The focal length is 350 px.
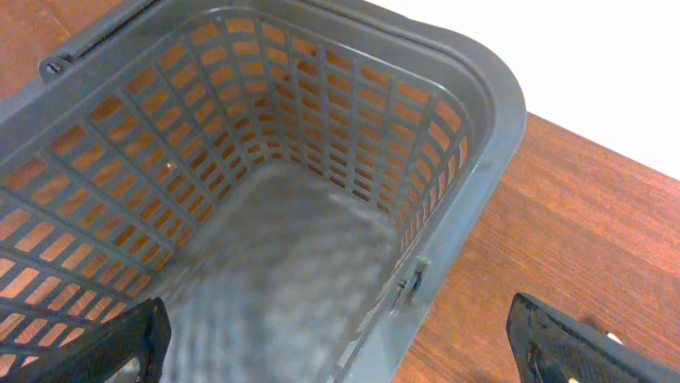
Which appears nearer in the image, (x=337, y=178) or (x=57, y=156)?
(x=57, y=156)

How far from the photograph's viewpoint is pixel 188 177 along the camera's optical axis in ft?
1.248

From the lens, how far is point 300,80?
33.3 centimetres

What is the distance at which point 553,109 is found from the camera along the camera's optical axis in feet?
1.749

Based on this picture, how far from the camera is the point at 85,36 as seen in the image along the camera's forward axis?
24.6cm

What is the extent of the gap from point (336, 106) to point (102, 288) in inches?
11.80

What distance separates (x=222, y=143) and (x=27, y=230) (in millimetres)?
192

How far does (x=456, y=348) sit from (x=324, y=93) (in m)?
0.319

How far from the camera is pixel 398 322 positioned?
15.4 centimetres

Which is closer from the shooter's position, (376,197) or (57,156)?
(57,156)

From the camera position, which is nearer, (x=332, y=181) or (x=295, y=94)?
(x=295, y=94)

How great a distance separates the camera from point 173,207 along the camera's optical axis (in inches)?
15.02

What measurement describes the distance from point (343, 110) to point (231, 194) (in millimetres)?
208

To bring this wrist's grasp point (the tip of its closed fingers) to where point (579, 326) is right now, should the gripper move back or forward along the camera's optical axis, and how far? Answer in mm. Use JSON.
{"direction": "back", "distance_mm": 21}

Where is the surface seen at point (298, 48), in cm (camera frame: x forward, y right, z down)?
(30.3, -3.8, -12.6)

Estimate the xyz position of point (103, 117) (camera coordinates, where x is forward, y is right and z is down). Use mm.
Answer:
(273, -190, -60)

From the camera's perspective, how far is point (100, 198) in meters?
0.303

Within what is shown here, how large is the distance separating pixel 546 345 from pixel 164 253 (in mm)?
412

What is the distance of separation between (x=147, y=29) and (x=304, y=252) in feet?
0.908

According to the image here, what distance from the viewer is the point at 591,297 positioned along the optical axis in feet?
1.366

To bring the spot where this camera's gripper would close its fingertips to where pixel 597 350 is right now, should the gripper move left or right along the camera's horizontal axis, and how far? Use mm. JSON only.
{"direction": "right", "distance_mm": 50}

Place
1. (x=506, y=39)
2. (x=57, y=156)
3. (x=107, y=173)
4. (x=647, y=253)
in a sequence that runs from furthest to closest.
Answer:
(x=506, y=39) → (x=647, y=253) → (x=107, y=173) → (x=57, y=156)

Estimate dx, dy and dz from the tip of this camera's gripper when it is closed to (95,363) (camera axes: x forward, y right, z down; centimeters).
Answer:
(-2.5, -5.0, 0.2)

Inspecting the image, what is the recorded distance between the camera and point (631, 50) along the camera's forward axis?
41.3 cm

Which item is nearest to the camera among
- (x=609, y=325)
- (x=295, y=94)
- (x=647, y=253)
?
(x=295, y=94)

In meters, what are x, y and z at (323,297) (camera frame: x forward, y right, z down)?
(0.398, -0.021, 0.121)

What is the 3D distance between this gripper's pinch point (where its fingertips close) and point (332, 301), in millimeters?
314
